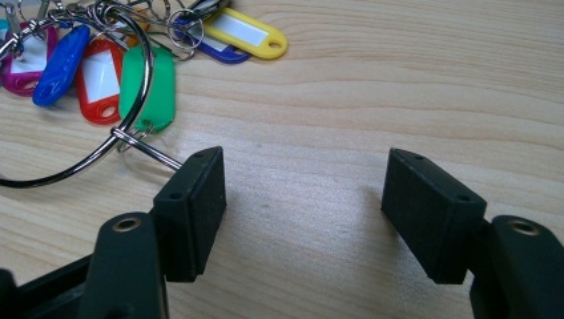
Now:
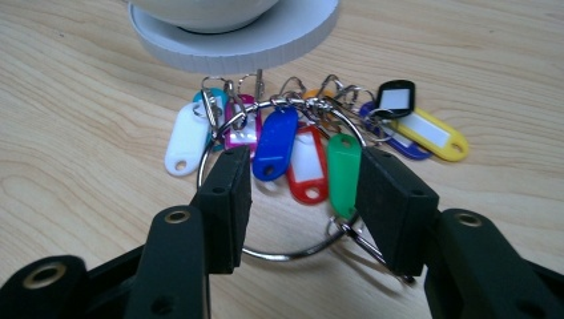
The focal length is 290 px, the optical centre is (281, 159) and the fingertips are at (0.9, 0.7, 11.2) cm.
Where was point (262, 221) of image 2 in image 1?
[45, 151]
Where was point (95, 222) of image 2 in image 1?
out of view
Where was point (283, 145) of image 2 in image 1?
[67, 66]
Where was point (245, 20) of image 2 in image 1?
out of view
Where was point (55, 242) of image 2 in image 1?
out of view
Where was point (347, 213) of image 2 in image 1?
[142, 125]
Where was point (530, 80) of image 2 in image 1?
out of view
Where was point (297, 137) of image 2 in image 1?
[91, 57]
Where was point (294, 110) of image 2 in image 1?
[86, 28]
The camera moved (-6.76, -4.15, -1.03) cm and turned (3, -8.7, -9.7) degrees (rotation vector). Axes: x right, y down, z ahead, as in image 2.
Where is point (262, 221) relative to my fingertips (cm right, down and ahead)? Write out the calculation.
Same point in image 1: (45, 151)
Lens distortion: small
With the camera's turn undone = (45, 151) rotated by (-3, 8.7, 9.7) degrees = (114, 134)
Shift in x = 114 − 262 = -148 px
Pixels from centre = 114 − 281 = -167 px
Depth = (focal length × move right − pixels from centre × move ahead) / shift = (290 × (-6.76) − (-167) × (-1.03)) / (-148) = (-1960.4 − 172.01) / (-148) = -2132.41 / (-148) = 14.4 cm
Right of the camera = (x − centre x) × depth / focal length = (262 − 281) × 14.4 / 290 = -0.9 cm
Down from the camera = (y − centre y) × depth / focal length = (221 − 159) × 14.4 / 290 = 3.1 cm
From the fingertips = (right, down, depth) − fingertips = (-0.9, 3.1, 14.4) − (0.9, 0.7, 11.2) = (-1.8, 2.4, 3.2) cm
Between the fingers? no
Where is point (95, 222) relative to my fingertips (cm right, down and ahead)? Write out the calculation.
Same point in image 1: out of view, so can't triangulate
Depth by eye ≈ 14.4 cm
Right of the camera = (x − centre x) × depth / focal length = (95 − 281) × 14.4 / 290 = -9.2 cm
Down from the camera = (y − centre y) × depth / focal length = (222 − 159) × 14.4 / 290 = 3.1 cm
From the fingertips = (right, down, depth) − fingertips = (-9.2, 3.1, 14.4) − (0.9, 0.7, 11.2) = (-10.1, 2.4, 3.2) cm
Between the fingers? no
